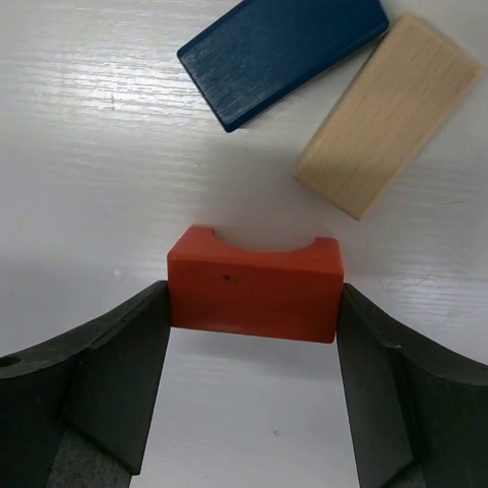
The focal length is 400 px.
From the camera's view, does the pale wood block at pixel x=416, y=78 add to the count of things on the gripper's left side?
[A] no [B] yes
A
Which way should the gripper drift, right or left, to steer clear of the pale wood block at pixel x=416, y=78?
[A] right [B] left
B
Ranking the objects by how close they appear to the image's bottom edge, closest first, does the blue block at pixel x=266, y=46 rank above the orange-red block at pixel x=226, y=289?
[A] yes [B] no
B
